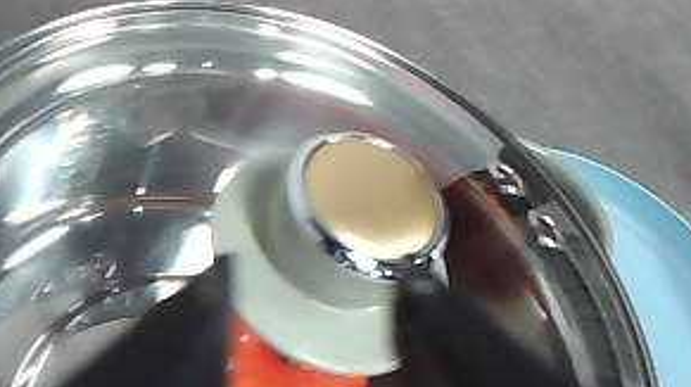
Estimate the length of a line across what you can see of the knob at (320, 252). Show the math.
Real span ≈ 6.0 cm
Opposite edges: (275, 346), (377, 136)
Span in the image = √((377 - 275)² + (346 - 136)²) = 233 px
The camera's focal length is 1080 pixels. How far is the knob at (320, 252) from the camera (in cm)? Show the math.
Depth = focal length × real span / span in the image = 1080 × 6.0 / 233 = 27.8 cm
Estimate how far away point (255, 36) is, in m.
0.379
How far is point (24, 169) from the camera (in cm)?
33.9
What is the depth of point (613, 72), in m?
0.684
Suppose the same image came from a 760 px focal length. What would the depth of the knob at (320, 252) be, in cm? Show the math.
Depth = focal length × real span / span in the image = 760 × 6.0 / 233 = 19.6 cm
